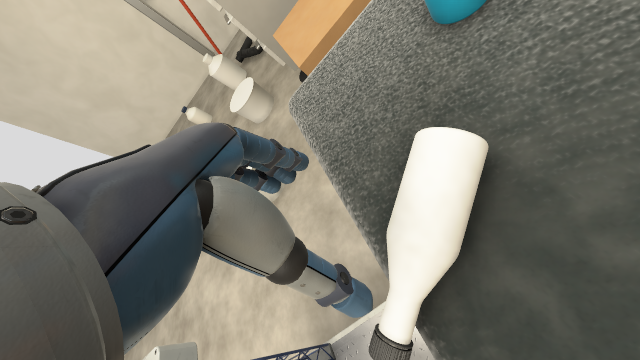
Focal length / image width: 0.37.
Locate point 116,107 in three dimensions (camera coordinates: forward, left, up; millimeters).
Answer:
(3699, 2994, 1067)

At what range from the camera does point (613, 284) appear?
175 millimetres

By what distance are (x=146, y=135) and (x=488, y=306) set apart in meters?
5.00

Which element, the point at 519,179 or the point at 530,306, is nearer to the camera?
the point at 530,306

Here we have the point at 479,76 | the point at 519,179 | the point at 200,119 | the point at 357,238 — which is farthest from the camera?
the point at 200,119

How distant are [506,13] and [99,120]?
4948 millimetres

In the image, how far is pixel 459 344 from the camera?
21.9cm

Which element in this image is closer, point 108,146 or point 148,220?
point 148,220

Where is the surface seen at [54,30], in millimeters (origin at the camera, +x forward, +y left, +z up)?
(2934, 3098, 1744)

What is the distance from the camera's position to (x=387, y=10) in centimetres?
42.2

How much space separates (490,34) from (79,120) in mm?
5017

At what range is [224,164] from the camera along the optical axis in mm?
94

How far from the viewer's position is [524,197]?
223 mm

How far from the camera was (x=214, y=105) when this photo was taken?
3238 mm

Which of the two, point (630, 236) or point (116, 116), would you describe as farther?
point (116, 116)

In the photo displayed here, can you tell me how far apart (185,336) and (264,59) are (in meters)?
2.66

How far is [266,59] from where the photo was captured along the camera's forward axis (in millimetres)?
2665

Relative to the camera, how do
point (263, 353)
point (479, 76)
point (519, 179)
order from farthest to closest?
point (263, 353) > point (479, 76) > point (519, 179)

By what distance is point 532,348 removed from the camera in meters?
0.19

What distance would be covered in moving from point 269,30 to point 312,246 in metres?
1.40

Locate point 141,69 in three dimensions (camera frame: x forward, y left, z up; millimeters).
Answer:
(3501, 2485, 1539)

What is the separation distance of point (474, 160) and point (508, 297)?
11.7 cm

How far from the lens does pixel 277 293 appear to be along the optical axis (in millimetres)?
1485
